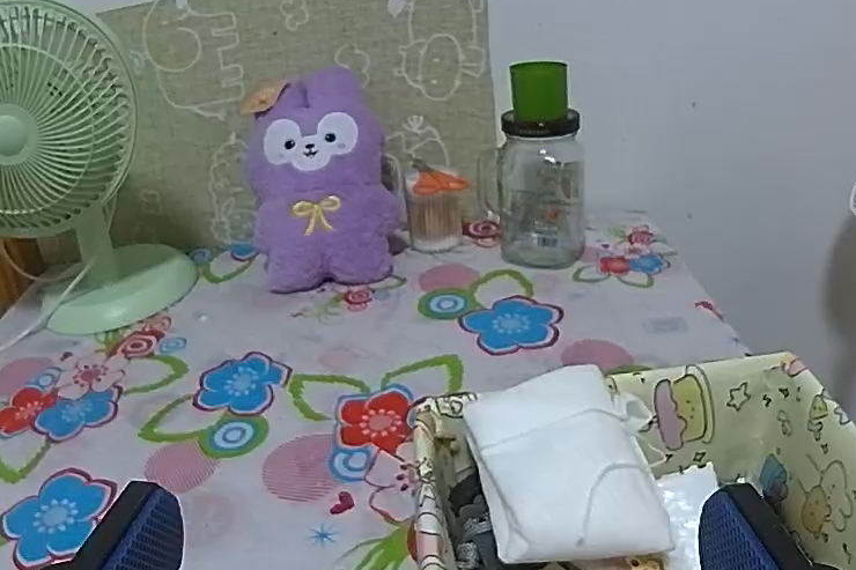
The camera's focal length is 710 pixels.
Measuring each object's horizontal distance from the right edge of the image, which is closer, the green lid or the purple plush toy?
The green lid

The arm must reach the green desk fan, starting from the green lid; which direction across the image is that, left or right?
Left

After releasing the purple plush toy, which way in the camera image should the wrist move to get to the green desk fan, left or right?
Left

